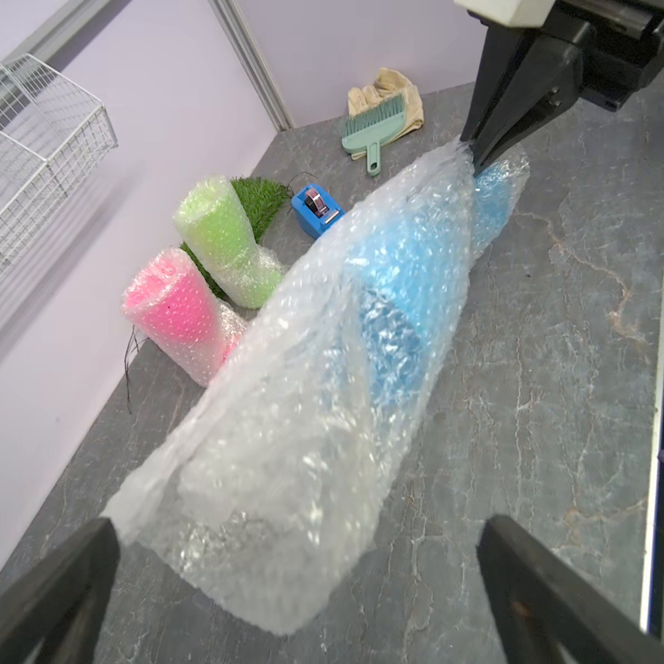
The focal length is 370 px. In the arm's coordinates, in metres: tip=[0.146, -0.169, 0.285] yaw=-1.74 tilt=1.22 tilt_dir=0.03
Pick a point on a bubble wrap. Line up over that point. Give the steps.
Bubble wrap: pixel (213, 224)
Going straight down, the gripper lands at: (462, 621)
Error right in the picture ≈ -0.173 m
Error up in the picture ≈ 0.386 m
Picture right, in the arm's axes = (cos(yaw), sin(yaw)) = (cos(-1.74), sin(-1.74)) = (-0.168, -0.986)
Picture up, in the arm's axes = (-sin(yaw), cos(yaw)) = (0.986, -0.168)
Move = error right × picture right + error up × picture up = -0.173 × (-0.168, -0.986) + 0.386 × (0.986, -0.168) = (0.410, 0.106) m
Goal = tip + move = (0.146, -0.169) + (0.410, 0.106) = (0.556, -0.063) m
Distance to move = √(0.410² + 0.106²) = 0.423 m
Lined up before the move (within 0.02 m)? 0.423 ≥ 0.02, so no
